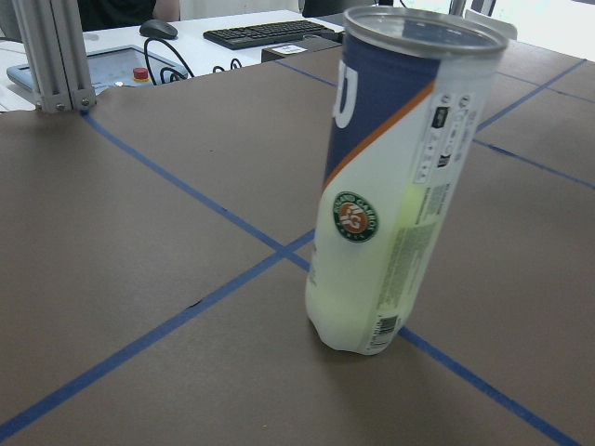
Give me the depth of the spot at pixel x=457, y=256. Answer in inches. -> 16.1
The spot at pixel x=505, y=356 is less than 8 inches from camera, true? -> No
depth from camera for the spot at pixel x=444, y=388
Answer in inches. -> 11.5
The spot at pixel x=491, y=128 vs the spot at pixel x=236, y=242, which is nearer the lens? -> spot at pixel x=236, y=242
